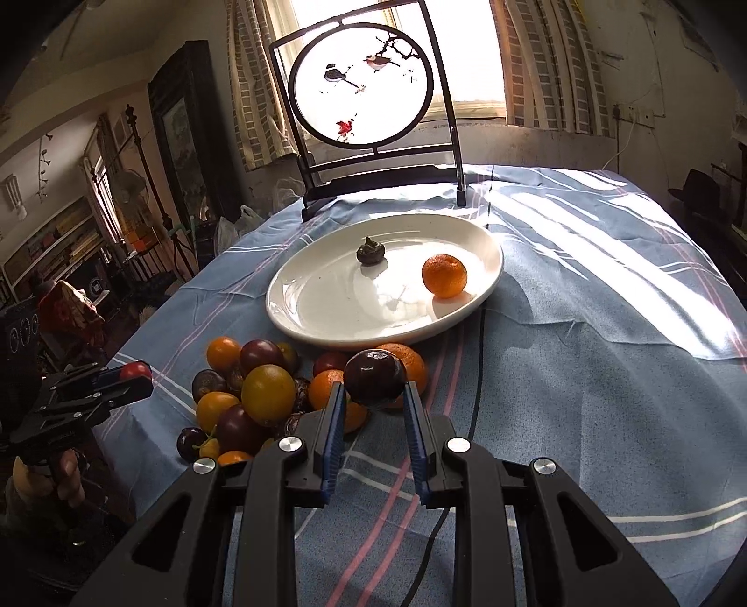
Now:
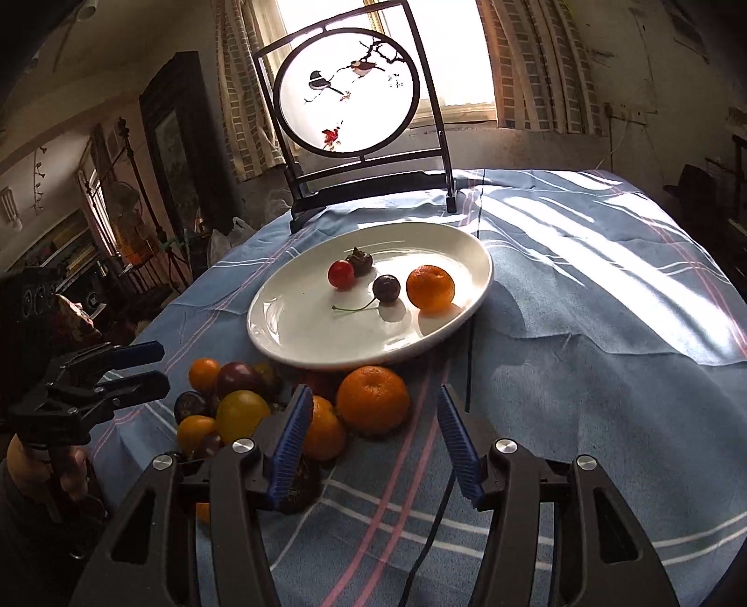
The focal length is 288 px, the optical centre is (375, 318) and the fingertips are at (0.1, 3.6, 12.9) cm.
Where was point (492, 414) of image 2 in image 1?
[503, 390]
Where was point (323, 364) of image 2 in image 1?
[344, 341]
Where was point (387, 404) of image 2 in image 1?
[406, 378]
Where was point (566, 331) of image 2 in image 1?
[570, 318]
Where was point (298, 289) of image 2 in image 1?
[314, 274]
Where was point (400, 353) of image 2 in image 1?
[416, 333]
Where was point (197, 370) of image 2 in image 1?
[216, 349]
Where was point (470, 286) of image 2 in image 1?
[482, 275]
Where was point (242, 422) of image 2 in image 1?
[268, 395]
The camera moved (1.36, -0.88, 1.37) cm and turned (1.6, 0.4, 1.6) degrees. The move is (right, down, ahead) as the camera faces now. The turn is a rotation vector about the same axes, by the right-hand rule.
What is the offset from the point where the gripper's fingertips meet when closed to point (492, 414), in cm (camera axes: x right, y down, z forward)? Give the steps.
In image 1: (503, 390)
Lens distortion: too large to triangulate
Depth by eye ≈ 16.4 cm
Right of the camera ≈ 7.4 cm
Down from the camera ≈ 6.1 cm
From the fingertips = (right, down, depth) - fingertips = (7.4, 6.1, 16.4) - (0.1, 3.6, 12.9) = (7.3, 2.5, 3.5) cm
Would closing now pinch that exact spot? no
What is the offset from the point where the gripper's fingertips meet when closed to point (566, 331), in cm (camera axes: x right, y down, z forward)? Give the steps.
In image 1: (570, 318)
Lens distortion: too large to triangulate
Depth by eye ≈ 19.0 cm
Right of the camera ≈ 15.0 cm
Down from the camera ≈ 1.0 cm
From the fingertips = (right, down, depth) - fingertips = (15.0, 1.0, 19.0) - (0.1, 3.6, 12.9) = (14.9, -2.6, 6.1) cm
Would closing now pinch that exact spot? no
